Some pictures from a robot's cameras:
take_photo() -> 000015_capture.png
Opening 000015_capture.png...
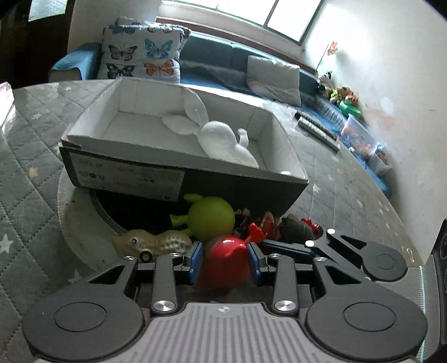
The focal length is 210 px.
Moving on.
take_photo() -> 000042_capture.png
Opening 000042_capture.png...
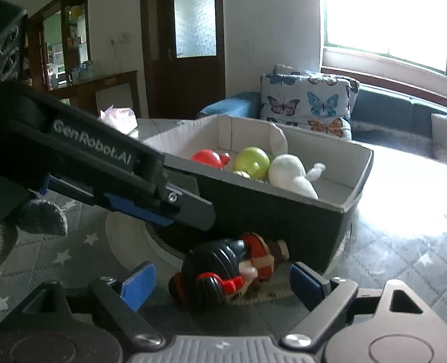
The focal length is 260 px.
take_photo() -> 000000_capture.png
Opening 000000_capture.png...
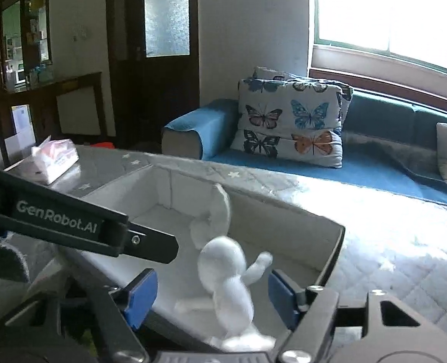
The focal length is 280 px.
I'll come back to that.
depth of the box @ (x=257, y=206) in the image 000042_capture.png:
8.9 inches
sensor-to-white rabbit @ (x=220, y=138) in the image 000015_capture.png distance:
10.9 inches
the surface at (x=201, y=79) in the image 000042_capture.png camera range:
91.7 inches
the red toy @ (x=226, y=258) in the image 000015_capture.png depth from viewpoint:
6.3 inches
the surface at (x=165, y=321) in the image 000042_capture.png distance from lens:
7.0 inches
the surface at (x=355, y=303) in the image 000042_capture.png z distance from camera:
3.0 inches
